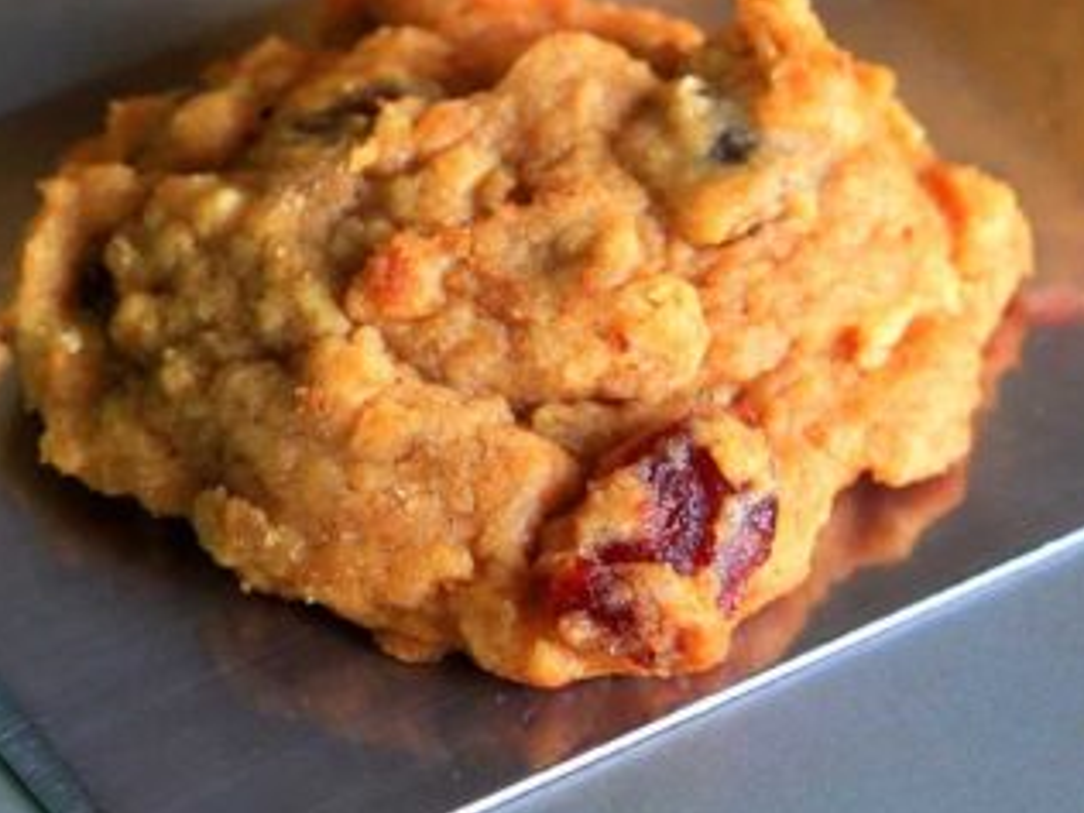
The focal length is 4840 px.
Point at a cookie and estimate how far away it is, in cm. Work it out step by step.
Location: (519, 310)
Edges: (12, 324), (1013, 289)
Apparent size = √((1013 - 12)² + (324 - 289)²) = 1002 px
True size ≈ 6.3 cm
Distance = focal length × true size / apparent size = 4840 × 6.3 / 1002 = 30.4 cm
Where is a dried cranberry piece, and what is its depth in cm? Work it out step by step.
Location: (670, 540)
Edges: (560, 615), (728, 481)
Apparent size = √((728 - 560)² + (615 - 481)²) = 215 px
True size ≈ 1.3 cm
Distance = focal length × true size / apparent size = 4840 × 1.3 / 215 = 29.3 cm
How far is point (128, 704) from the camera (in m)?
0.297
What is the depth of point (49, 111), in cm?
34.0
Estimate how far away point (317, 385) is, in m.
0.298
